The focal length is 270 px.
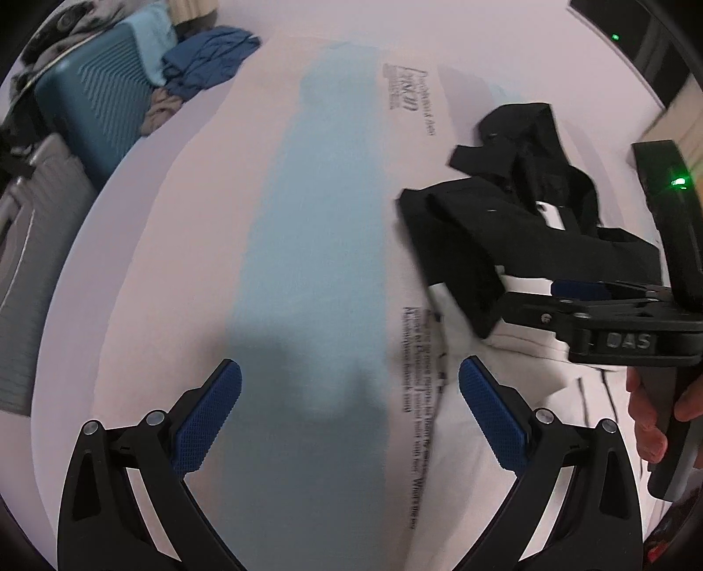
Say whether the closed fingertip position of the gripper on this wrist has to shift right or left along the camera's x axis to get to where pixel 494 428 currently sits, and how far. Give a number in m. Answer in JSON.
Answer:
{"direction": "right", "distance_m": 0.050}

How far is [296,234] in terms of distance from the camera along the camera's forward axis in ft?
0.90

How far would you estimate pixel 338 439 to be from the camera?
199 millimetres

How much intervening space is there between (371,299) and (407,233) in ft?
0.30

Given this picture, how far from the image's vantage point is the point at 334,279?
10.28 inches

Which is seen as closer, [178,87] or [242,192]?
[242,192]

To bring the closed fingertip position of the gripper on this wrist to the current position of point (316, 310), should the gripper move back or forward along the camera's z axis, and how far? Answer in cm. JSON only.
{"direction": "forward", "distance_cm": 11.6}

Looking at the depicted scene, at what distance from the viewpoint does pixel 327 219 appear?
288 millimetres

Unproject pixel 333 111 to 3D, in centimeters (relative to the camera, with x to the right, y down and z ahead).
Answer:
(-2.9, -29.2, 37.3)

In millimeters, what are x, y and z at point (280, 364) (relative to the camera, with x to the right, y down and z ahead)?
(-60, 65, 221)

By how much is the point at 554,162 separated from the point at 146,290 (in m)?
0.69

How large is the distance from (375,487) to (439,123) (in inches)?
20.81

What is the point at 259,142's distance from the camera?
33.0 cm

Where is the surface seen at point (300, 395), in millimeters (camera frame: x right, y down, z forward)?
(-43, 89, 211)

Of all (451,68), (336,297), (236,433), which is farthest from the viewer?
(451,68)

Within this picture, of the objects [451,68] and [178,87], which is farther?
[451,68]

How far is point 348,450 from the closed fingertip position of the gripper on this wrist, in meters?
0.12

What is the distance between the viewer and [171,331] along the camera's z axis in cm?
21.7

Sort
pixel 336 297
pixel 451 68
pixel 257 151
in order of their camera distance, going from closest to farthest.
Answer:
pixel 336 297 < pixel 257 151 < pixel 451 68

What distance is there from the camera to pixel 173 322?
0.22 m

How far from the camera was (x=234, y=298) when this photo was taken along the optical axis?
9.45 inches

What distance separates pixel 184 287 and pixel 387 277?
208 mm

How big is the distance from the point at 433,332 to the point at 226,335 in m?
0.20

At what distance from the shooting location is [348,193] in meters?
0.31

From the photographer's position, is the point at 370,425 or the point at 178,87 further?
the point at 178,87

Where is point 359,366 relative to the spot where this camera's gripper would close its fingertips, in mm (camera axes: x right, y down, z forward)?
(8, 32, 99)

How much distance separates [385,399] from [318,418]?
60 mm
